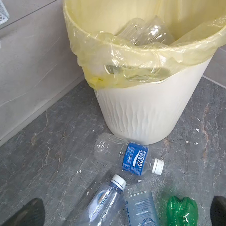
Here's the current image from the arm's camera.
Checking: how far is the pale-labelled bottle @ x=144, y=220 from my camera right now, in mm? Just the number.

317

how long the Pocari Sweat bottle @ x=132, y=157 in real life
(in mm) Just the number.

160

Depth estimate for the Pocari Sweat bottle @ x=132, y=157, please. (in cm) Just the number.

37.5

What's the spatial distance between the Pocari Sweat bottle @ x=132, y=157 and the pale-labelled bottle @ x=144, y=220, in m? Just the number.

0.112

